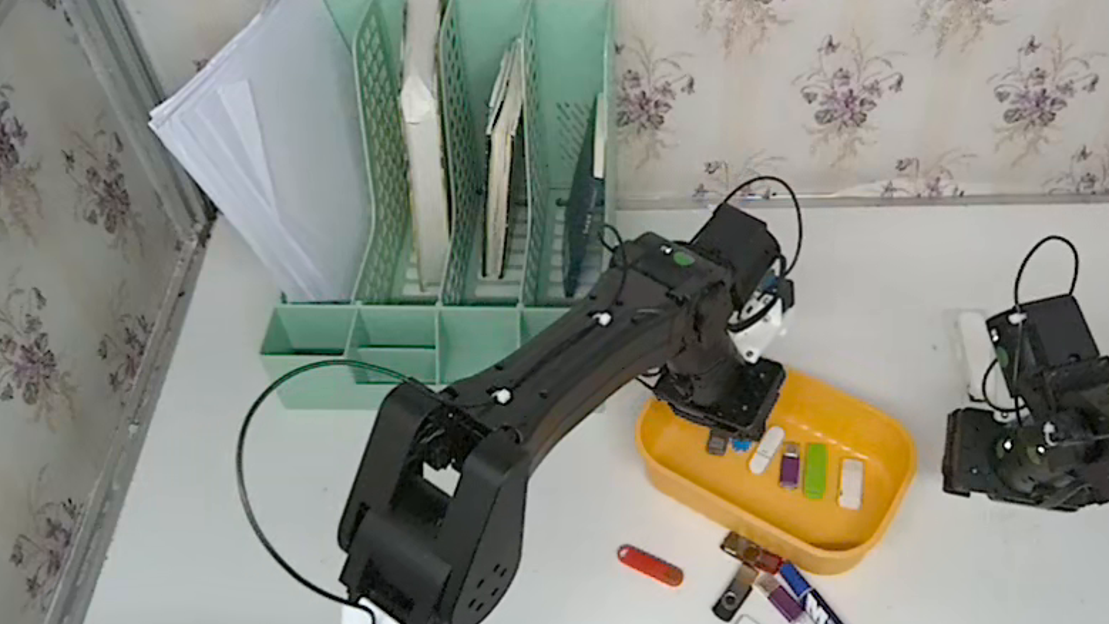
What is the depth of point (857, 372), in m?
1.08
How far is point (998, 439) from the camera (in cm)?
79.6
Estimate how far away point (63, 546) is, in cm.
99.9
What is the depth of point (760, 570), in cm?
93.9
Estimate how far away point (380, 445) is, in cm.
59.3
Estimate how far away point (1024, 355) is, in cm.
72.2
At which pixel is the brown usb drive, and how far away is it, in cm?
(743, 549), 94.5 cm
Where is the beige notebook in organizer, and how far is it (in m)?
(506, 100), 1.027 m
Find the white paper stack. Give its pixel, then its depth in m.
(268, 124), 0.965 m
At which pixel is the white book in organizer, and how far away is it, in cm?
(430, 212), 104.4 cm
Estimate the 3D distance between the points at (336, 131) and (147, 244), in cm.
28.4
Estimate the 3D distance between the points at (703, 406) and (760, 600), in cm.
19.4
